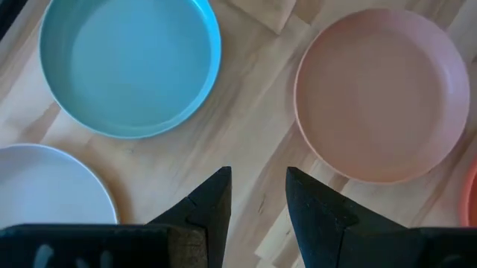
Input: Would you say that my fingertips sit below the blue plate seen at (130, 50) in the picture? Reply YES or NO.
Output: YES.
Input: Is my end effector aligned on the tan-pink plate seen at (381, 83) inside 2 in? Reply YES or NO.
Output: NO.
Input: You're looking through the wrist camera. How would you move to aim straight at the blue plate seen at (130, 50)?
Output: Left by 5.2 in / up by 2.1 in.
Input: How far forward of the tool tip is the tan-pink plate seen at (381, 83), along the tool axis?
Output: 7.0 in.
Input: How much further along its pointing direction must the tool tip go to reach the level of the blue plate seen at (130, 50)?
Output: 7.2 in.
